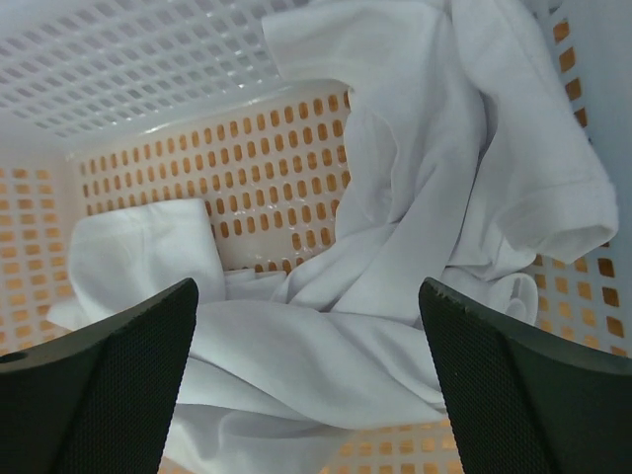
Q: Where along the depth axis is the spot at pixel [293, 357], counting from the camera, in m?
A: Its depth is about 0.194 m.
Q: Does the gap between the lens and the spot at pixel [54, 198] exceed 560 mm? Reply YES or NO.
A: NO.
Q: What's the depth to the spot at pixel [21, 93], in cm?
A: Around 21.3 cm.
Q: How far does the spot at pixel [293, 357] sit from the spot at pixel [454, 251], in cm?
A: They're about 9.6 cm apart.
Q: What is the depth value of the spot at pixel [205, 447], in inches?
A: 7.2 in or so.
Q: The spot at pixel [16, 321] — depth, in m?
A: The camera is 0.238 m from the spot at pixel [16, 321].
